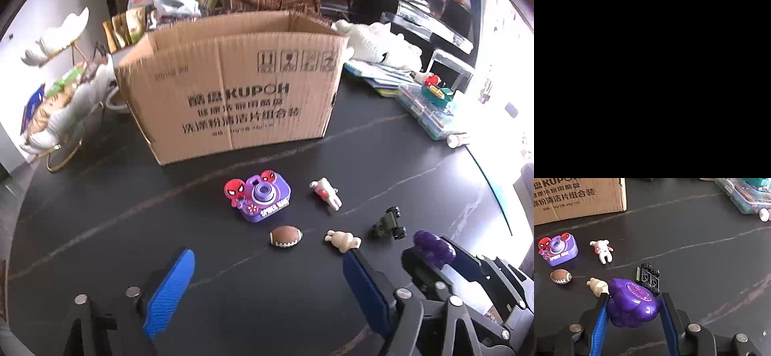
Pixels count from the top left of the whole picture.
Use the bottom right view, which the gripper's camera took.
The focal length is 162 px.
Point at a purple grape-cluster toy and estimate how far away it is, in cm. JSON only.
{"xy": [632, 306], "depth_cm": 9.5}
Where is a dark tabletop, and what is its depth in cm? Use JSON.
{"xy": [718, 250], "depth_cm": 22.5}
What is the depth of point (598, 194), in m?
0.250
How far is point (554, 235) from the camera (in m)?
0.266
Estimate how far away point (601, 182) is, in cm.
23.3
